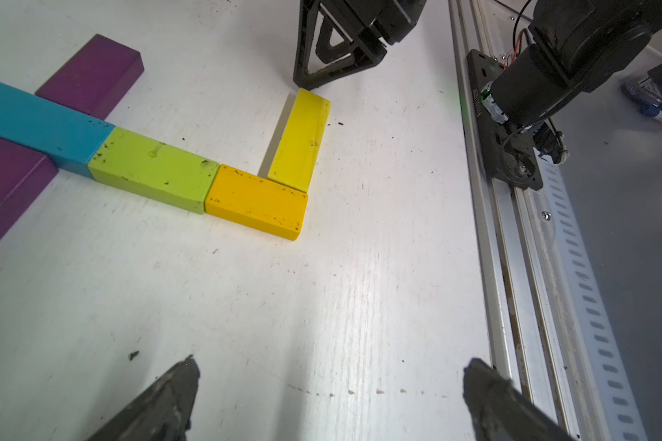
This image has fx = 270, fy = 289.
end effector advance needed to reach the blue block at <76, 137>	9.1 cm.
the purple bar at <89, 84> side relative to gripper (left/right)	Left.
the blue block at <76, 137> left-right offset from the jaws	14.0 cm left.
the purple bar at <89, 84> distance to camera	16.7 cm.
